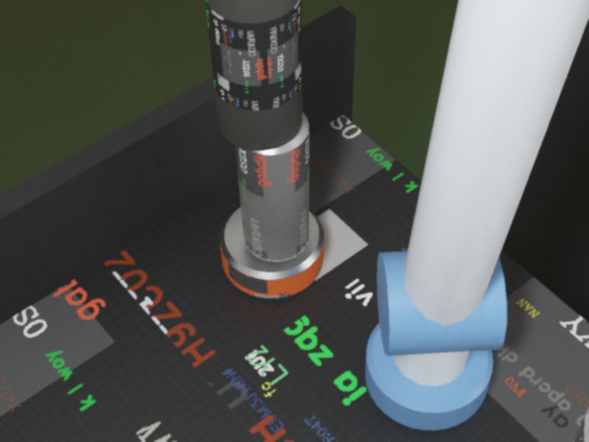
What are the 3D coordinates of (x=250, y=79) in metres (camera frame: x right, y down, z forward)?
(-0.028, -0.091, 0.669)

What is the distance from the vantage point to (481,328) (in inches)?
27.14

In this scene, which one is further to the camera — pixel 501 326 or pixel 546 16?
pixel 501 326

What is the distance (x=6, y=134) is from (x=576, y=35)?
1.672m

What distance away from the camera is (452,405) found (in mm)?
750

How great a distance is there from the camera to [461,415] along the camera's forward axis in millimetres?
764

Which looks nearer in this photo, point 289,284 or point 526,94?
point 526,94

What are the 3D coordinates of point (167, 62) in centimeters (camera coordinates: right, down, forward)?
(-25.5, -31.8, 208.7)

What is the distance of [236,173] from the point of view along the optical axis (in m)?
0.922

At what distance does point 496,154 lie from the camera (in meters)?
0.502

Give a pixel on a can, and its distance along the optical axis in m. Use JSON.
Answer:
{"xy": [276, 198], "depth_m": 0.763}

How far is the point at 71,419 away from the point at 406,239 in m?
0.311

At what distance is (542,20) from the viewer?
1.360ft

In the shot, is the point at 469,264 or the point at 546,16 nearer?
the point at 546,16

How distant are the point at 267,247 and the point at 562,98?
1.861 feet

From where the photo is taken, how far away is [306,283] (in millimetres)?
845

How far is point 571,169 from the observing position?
1.290m

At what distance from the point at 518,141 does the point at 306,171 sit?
0.289 meters
